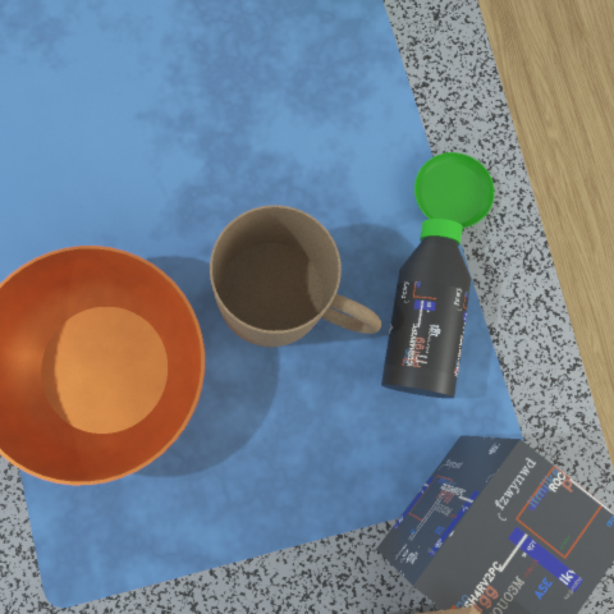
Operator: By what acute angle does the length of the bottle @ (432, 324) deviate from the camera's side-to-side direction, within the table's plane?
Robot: 80°.
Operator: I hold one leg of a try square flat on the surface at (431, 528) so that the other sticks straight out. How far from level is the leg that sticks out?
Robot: 0°.
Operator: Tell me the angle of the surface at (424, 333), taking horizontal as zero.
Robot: 16°.
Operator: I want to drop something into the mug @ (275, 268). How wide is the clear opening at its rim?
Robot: 3 in.
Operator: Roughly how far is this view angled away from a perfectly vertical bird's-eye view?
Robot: 11°.
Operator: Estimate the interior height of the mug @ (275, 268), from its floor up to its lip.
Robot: 3 in.
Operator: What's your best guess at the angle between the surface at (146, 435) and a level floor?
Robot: 48°.
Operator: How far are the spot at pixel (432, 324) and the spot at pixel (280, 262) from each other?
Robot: 5 in.
